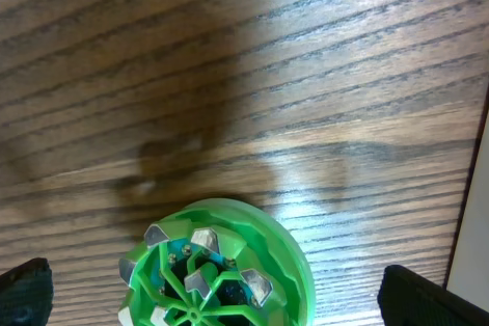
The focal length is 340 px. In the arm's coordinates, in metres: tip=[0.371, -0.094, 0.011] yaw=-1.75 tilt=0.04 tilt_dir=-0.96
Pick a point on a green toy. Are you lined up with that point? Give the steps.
Green toy: at (215, 274)
Going straight down, the gripper lands at: (215, 276)
Gap right in the picture ~ 0.001 m
Gap up in the picture ~ 0.008 m
Picture right, in the arm's axes = (cos(yaw), sin(yaw)) = (cos(-1.75), sin(-1.75)) = (-0.178, -0.984)
Picture up, in the arm's axes = (-sin(yaw), cos(yaw)) = (0.984, -0.178)
Move = gap right * picture right + gap up * picture up = 0.001 * (-0.178, -0.984) + 0.008 * (0.984, -0.178) = (0.008, -0.002) m
New position = tip + move = (0.371, -0.094) + (0.008, -0.002) = (0.379, -0.096) m
Distance to move = sqrt(0.008**2 + (-0.002)**2) = 0.008 m
Lined up (within 0.02 m)? 0.008 < 0.02, so yes
